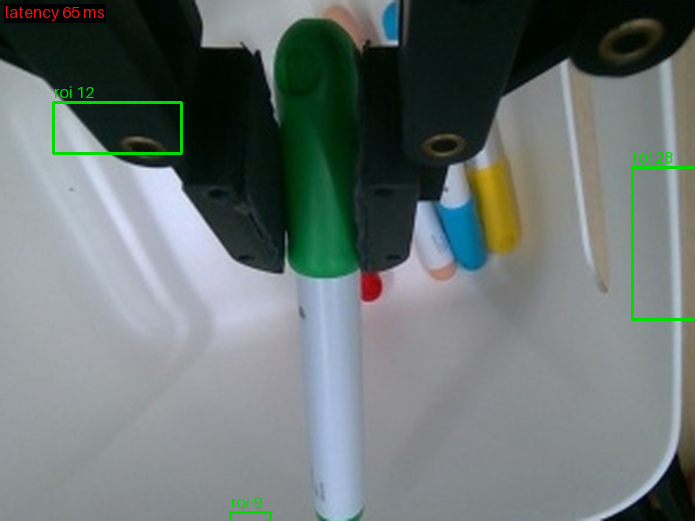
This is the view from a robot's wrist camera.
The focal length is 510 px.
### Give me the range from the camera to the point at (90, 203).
272 mm

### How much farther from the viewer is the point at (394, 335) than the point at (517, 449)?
81 mm

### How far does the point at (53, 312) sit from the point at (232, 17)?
164 mm

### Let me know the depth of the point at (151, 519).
194 mm

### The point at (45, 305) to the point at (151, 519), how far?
120 mm

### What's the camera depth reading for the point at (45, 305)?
252 mm

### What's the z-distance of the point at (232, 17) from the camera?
230 mm

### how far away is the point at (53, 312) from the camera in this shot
254 mm

